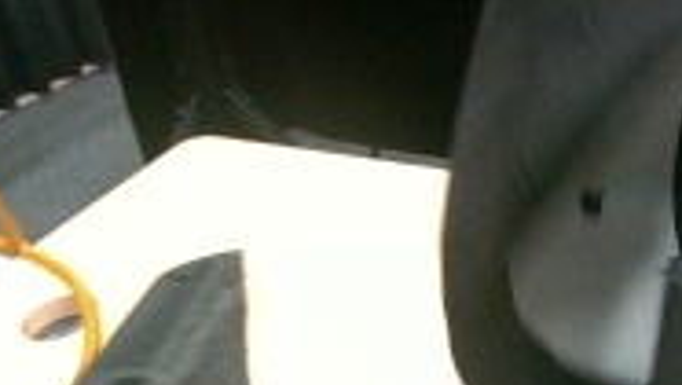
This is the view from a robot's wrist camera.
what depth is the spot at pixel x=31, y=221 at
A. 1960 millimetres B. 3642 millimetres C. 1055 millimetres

A

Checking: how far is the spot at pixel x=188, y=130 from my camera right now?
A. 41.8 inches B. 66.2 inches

B

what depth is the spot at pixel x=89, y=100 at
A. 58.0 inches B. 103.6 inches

B

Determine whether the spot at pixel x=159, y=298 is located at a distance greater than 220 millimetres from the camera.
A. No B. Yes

A

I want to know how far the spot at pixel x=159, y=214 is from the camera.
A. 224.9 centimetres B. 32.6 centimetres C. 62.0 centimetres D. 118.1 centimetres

C

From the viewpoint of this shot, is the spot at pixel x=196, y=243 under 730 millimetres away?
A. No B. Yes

B

